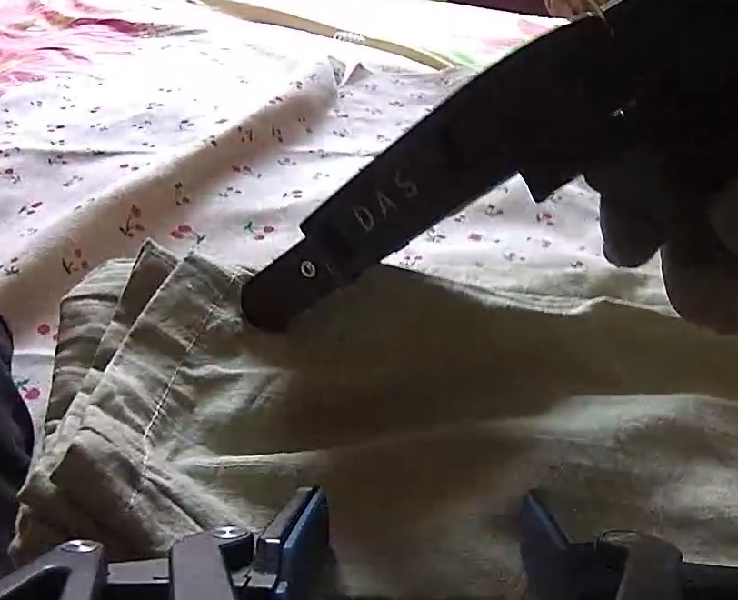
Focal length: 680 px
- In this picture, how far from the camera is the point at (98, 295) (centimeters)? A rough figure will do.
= 21
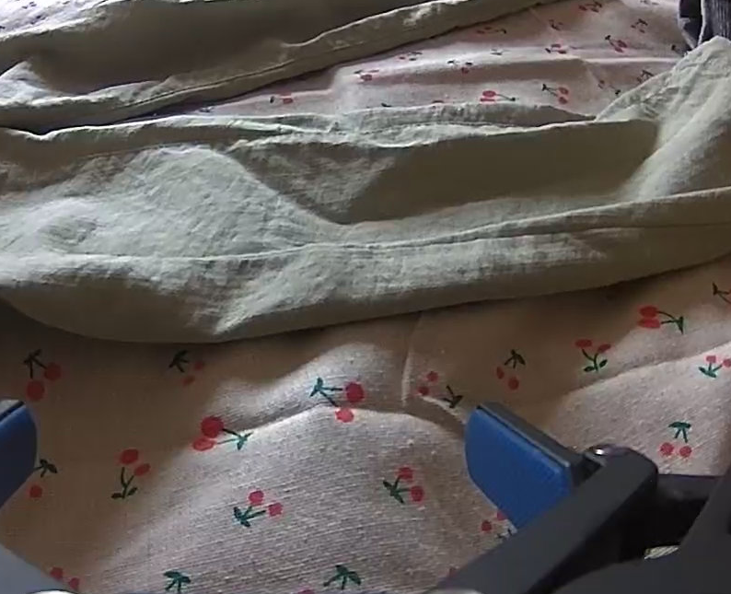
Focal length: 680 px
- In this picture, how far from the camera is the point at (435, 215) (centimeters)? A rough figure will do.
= 26
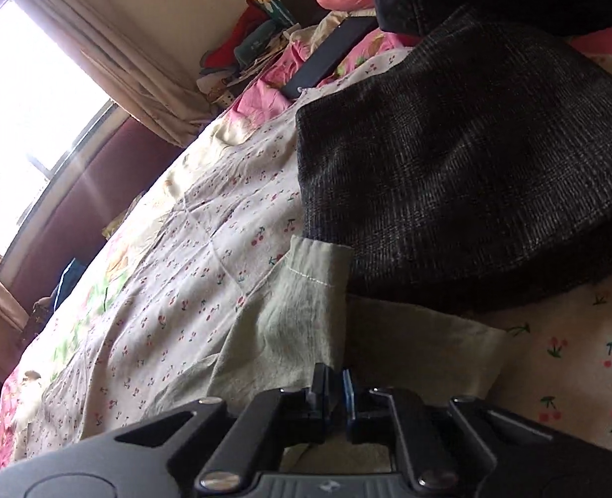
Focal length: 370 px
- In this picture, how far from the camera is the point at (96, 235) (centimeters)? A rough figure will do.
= 195
